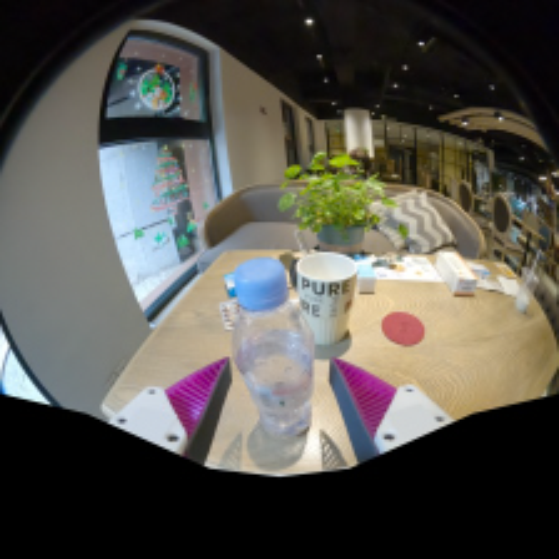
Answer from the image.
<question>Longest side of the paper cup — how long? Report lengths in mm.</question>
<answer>152</answer>
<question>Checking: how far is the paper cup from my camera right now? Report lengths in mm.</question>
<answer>293</answer>
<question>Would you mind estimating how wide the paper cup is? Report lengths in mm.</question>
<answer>76</answer>
